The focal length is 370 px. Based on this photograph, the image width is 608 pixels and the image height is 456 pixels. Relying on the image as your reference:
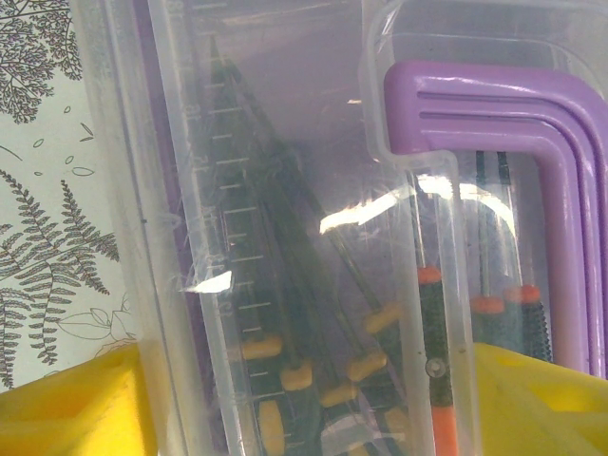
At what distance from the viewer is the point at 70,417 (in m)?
0.06

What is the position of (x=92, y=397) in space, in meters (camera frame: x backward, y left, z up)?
(-0.068, 0.040, -0.031)

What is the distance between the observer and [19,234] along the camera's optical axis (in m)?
0.18

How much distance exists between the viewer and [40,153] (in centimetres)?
18.0

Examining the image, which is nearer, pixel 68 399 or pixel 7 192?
pixel 68 399

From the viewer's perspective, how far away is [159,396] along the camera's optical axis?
0.09 metres

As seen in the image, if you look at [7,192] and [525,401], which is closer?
[525,401]

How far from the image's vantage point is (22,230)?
0.18 m

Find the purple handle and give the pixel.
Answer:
(570, 190)

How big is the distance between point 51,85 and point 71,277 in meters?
0.10

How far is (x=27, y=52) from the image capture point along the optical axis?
17.6cm

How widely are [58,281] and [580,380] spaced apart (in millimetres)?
214

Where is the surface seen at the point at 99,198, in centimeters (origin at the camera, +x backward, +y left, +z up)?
(-18.6, 10.5, 1.5)

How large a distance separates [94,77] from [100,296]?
0.11m

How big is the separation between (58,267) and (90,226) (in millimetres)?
26

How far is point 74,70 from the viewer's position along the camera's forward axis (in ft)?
0.59

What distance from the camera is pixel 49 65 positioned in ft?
0.58
